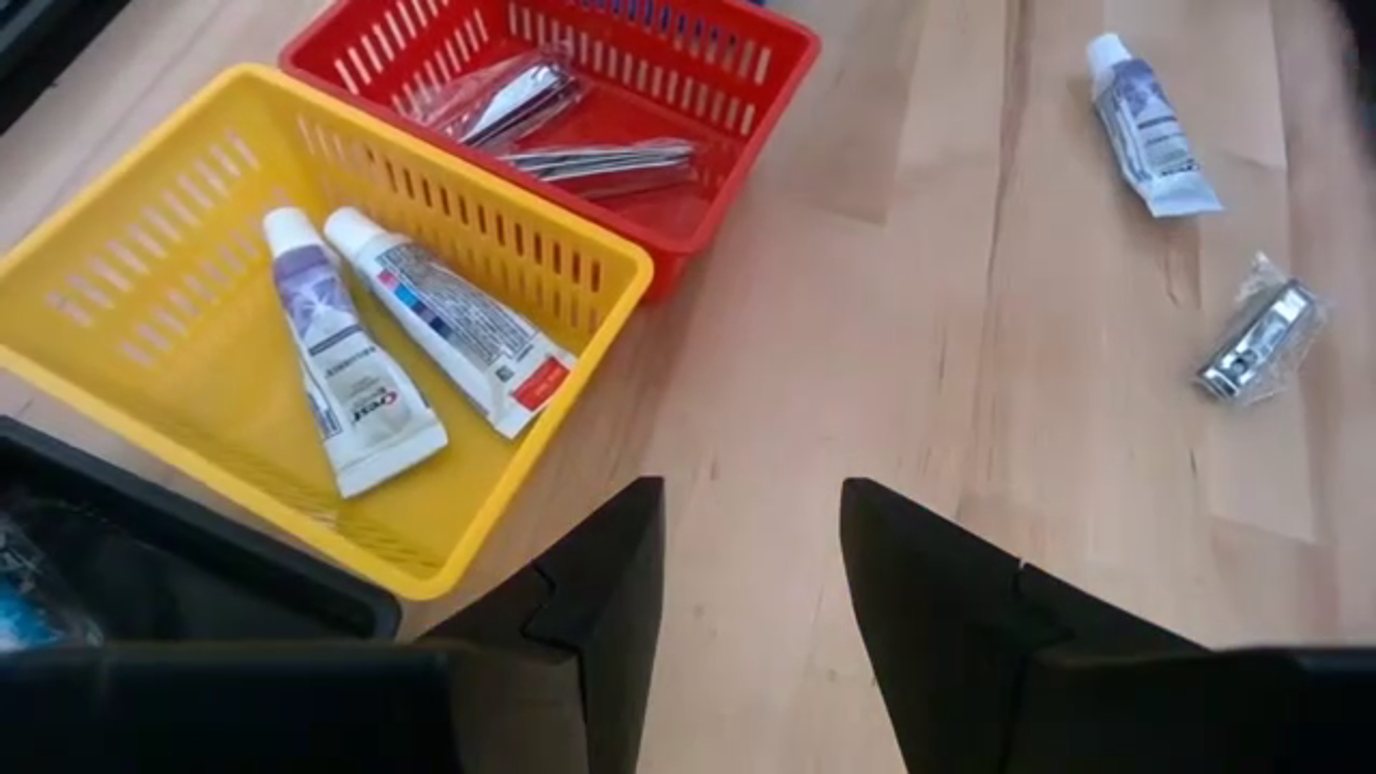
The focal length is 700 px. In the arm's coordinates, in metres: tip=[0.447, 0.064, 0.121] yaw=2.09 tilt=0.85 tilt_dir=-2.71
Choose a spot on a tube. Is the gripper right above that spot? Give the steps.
Tube: pixel (1151, 127)
Spot straight below the gripper: (691, 640)
Offset right in the image ≈ 0.202 m
Offset up in the image ≈ 0.213 m
Image right, in the arm's axes = (cos(yaw), sin(yaw)) = (cos(2.09), sin(2.09)) = (-0.496, 0.868)
Image up, in the arm's axes = (-sin(yaw), cos(yaw)) = (-0.868, -0.496)
Move = offset right × image right + offset up × image up = 0.202 × (-0.496, 0.868) + 0.213 × (-0.868, -0.496) = (-0.285, 0.070) m
New position = tip + move = (0.447, 0.064) + (-0.285, 0.070) = (0.162, 0.134) m
Length of the move = √((-0.285)² + 0.070²) = 0.293 m
Lined up (within 0.02 m)? 0.293 ≥ 0.02, so no
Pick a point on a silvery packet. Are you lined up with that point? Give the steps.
Silvery packet: pixel (1258, 347)
Spot straight below the gripper: (691, 640)
Offset right in the image ≈ 0.227 m
Offset up in the image ≈ 0.112 m
Image right, in the arm's axes = (cos(yaw), sin(yaw)) = (cos(2.09), sin(2.09)) = (-0.496, 0.868)
Image up, in the arm's axes = (-sin(yaw), cos(yaw)) = (-0.868, -0.496)
Move = offset right × image right + offset up × image up = 0.227 × (-0.496, 0.868) + 0.112 × (-0.868, -0.496) = (-0.210, 0.141) m
New position = tip + move = (0.447, 0.064) + (-0.210, 0.141) = (0.237, 0.205) m
Length of the move = √((-0.210)² + 0.141²) = 0.253 m
Lined up (within 0.02 m)? 0.253 ≥ 0.02, so no
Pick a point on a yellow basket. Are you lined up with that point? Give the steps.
Yellow basket: pixel (130, 323)
Spot straight below the gripper: (691, 640)
Offset right in the image ≈ -0.178 m
Offset up in the image ≈ 0.086 m
Image right, in the arm's axes = (cos(yaw), sin(yaw)) = (cos(2.09), sin(2.09)) = (-0.496, 0.868)
Image up, in the arm's axes = (-sin(yaw), cos(yaw)) = (-0.868, -0.496)
Move = offset right × image right + offset up × image up = -0.178 × (-0.496, 0.868) + 0.086 × (-0.868, -0.496) = (0.014, -0.197) m
New position = tip + move = (0.447, 0.064) + (0.014, -0.197) = (0.461, -0.133) m
Length of the move = √(0.014² + (-0.197)²) = 0.197 m
Lined up (within 0.02 m)? 0.197 ≥ 0.02, so no
